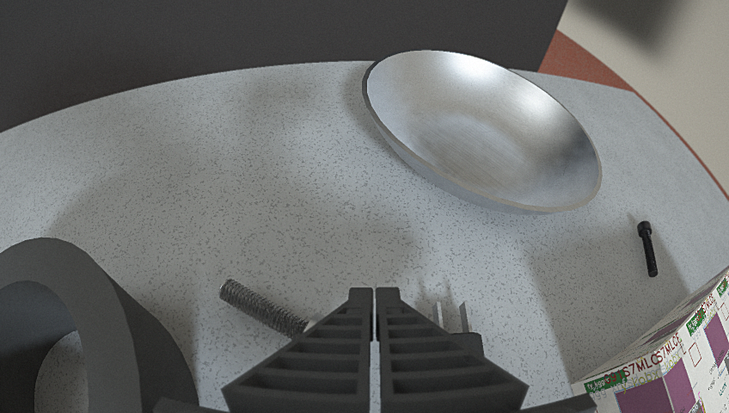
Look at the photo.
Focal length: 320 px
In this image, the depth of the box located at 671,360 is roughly 7.0 centimeters.
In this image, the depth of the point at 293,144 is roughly 19.1 centimeters.
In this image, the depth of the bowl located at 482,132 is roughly 22.1 centimeters.
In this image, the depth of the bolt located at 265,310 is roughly 11.2 centimeters.
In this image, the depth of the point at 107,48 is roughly 35.1 centimeters.
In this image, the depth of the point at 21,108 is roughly 32.6 centimeters.
